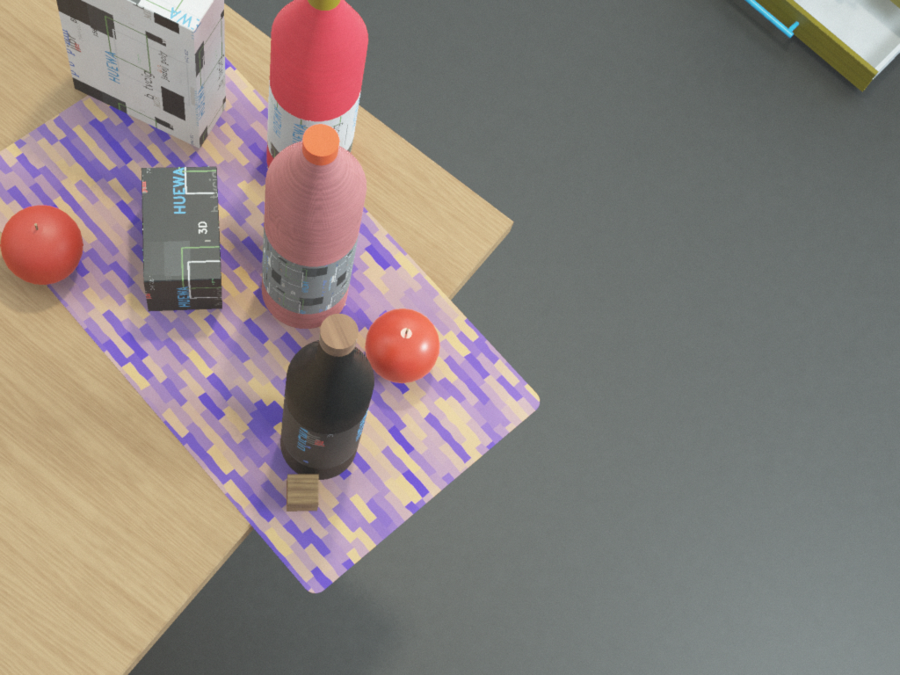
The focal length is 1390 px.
Quick one: the point at (x=650, y=27) or the box at (x=181, y=238), which is farther out from the camera? Use a full sentence.
Of the box at (x=181, y=238) and the point at (x=650, y=27), the one with the larger depth is the point at (x=650, y=27).
Tell me how far it is between the block at (x=302, y=492) and the bottle at (x=326, y=401). Report lengths in meters. Use a full sentence.
The 3D distance between the block at (x=302, y=492) and the bottle at (x=326, y=401) comes to 0.18 meters.
how far away is the block at (x=302, y=492) from the camera in this shot
Report lengths in meters. Use a full sentence.
Judging by eye, the block at (x=302, y=492) is 1.32 meters from the camera.
camera to the point at (x=639, y=315) distance pls
Report lengths in meters. Use a full sentence.
The point at (x=639, y=315) has a depth from the camera of 2.40 meters.
Distance between the point at (x=725, y=540) and the box at (x=181, y=238) please
Report lengths in meters. Use a full sentence.
The distance from the point at (x=725, y=540) to the box at (x=181, y=238) is 1.24 meters.
Am I right that the point at (x=364, y=90) is closer to the camera than the bottle at (x=326, y=401), or not? Reply YES or NO.
NO
